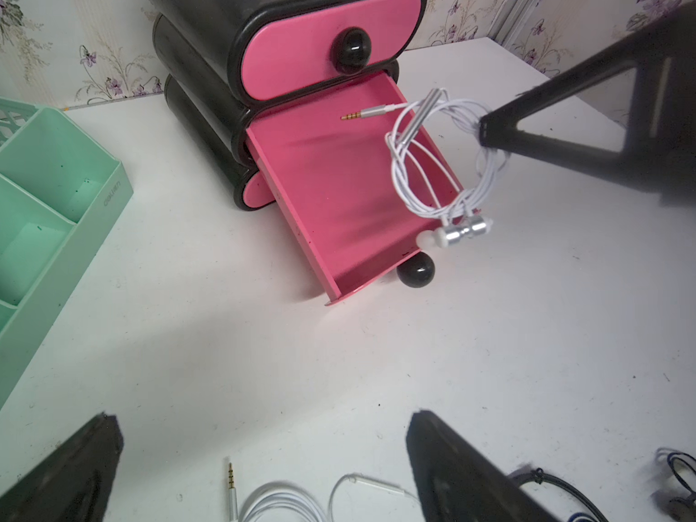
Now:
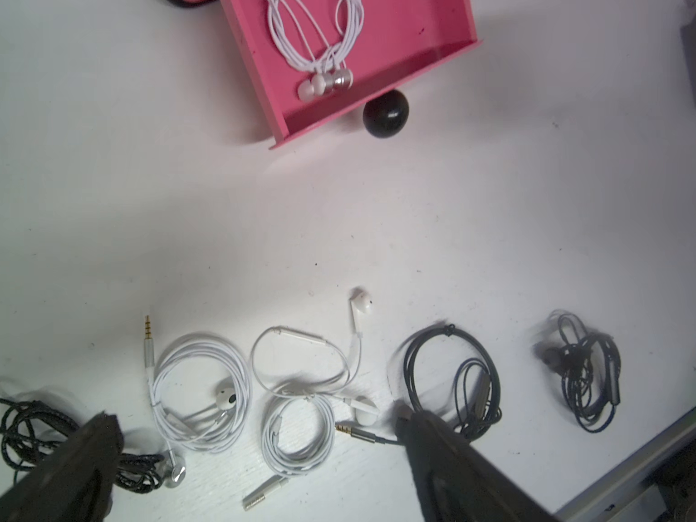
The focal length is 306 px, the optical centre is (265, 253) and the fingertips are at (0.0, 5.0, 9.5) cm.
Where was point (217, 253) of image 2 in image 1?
[288, 398]
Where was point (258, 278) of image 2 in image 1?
[327, 421]
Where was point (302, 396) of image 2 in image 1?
out of view
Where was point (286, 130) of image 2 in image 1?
[337, 289]
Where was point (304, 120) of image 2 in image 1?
[350, 281]
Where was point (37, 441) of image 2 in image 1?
out of view
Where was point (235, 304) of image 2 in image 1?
[308, 449]
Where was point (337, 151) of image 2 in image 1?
[380, 300]
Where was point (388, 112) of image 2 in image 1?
[418, 268]
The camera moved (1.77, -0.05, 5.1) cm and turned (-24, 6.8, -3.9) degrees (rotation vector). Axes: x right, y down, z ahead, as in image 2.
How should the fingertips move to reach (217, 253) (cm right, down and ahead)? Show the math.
Same point in image 1: (288, 398)
Lens distortion: small
With the camera's turn undone = (288, 398) rotated by (24, -6.8, 3.9) degrees = (246, 260)
Parallax in x = 246 - 217 = 29 px
Pixels from centre = 246 - 265 = -19 px
Depth = (focal length · move right - pixels from centre · move ahead) / parallax = (306 · 1.77 - (-19) · 5.1) / 29 = (541.62 - (-96.9)) / 29 = 638.52 / 29 = 22.0 cm
Right of the camera = (x - centre x) · depth / focal length = (217 - 265) · 22.0 / 306 = -3.5 cm
Down from the camera = (y - centre y) · depth / focal length = (253 - 253) · 22.0 / 306 = 0.0 cm
Offset = (right, down, depth) - fingertips = (-3.5, 0.0, 22.0) - (0.0, 5.0, 9.5) = (-3.5, -5.0, 12.5) cm
Between the fingers? no
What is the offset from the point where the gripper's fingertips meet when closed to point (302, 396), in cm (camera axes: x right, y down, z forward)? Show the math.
Same point in image 1: out of view, so can't triangulate
Estimated depth ≈ 20.4 cm
Right of the camera ≈ 2.5 cm
Down from the camera ≈ 8.9 cm
Offset = (right, down, depth) - fingertips = (2.5, 8.9, 20.4) - (0.0, 5.0, 9.5) = (2.5, 3.9, 10.9) cm
Between the fingers? no
